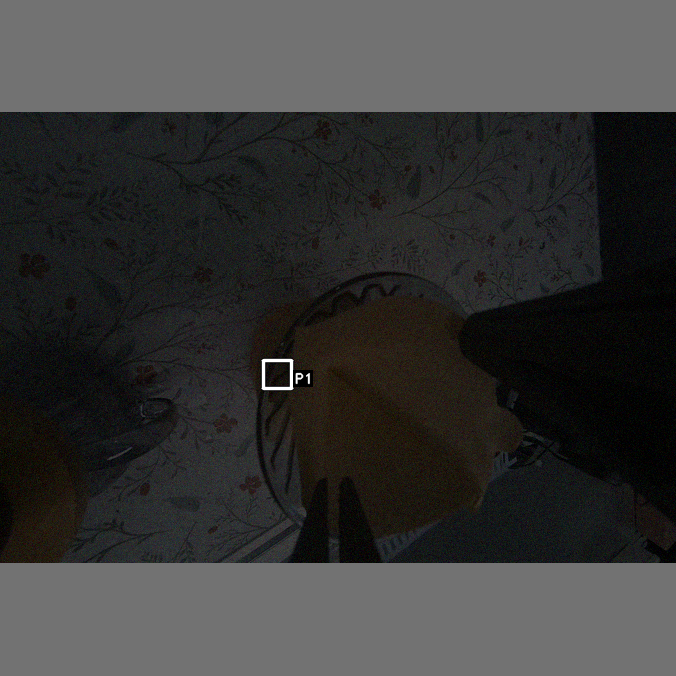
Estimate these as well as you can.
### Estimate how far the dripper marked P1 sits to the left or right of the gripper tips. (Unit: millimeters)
left: 19

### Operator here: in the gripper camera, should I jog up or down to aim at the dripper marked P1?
up

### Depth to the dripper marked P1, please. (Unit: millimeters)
95

